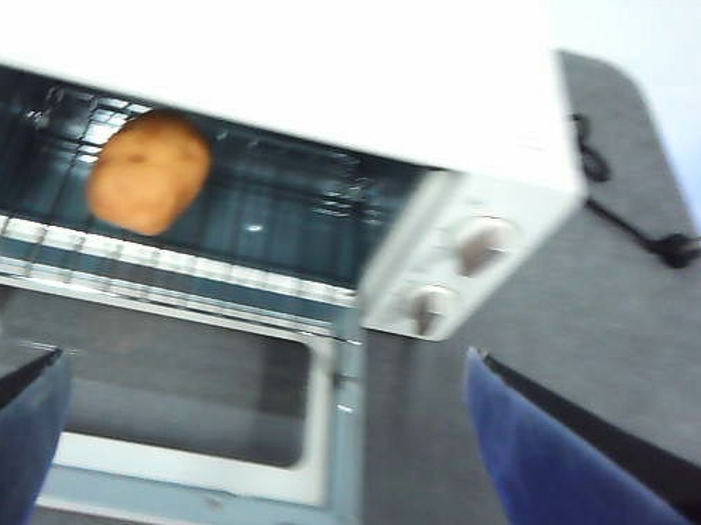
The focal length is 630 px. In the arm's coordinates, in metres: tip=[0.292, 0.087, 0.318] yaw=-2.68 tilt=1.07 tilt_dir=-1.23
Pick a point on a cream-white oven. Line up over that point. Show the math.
Cream-white oven: at (241, 19)
Spot straight below the gripper: below the picture
Gap right in the picture ≈ -0.005 m
Gap up in the picture ≈ 0.263 m
Picture right, in the arm's axes = (cos(yaw), sin(yaw)) = (cos(-2.68), sin(-2.68)) = (-0.895, -0.445)
Picture up, in the arm's axes = (-sin(yaw), cos(yaw)) = (0.445, -0.895)
Move = gap right · picture right + gap up · picture up = -0.005 · (-0.895, -0.445) + 0.263 · (0.445, -0.895) = (0.122, -0.233) m
Target = tip + move = (0.292, 0.087) + (0.122, -0.233) = (0.414, -0.146) m
Distance to move = √(0.122² + (-0.233)²) = 0.263 m
Lined up before moving (within 0.02 m)? 0.263 ≥ 0.02, so no
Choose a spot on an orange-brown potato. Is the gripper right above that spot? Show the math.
Orange-brown potato: at (148, 171)
Spot straight below the gripper: below the picture
Gap right in the picture ≈ -0.042 m
Gap up in the picture ≈ 0.206 m
Picture right, in the arm's axes = (cos(yaw), sin(yaw)) = (cos(-2.68), sin(-2.68)) = (-0.895, -0.445)
Picture up, in the arm's axes = (-sin(yaw), cos(yaw)) = (0.445, -0.895)
Move = gap right · picture right + gap up · picture up = -0.042 · (-0.895, -0.445) + 0.206 · (0.445, -0.895) = (0.129, -0.166) m
Target = tip + move = (0.292, 0.087) + (0.129, -0.166) = (0.421, -0.079) m
Distance to move = √(0.129² + (-0.166)²) = 0.210 m
Lined up (within 0.02 m)? 0.210 ≥ 0.02, so no
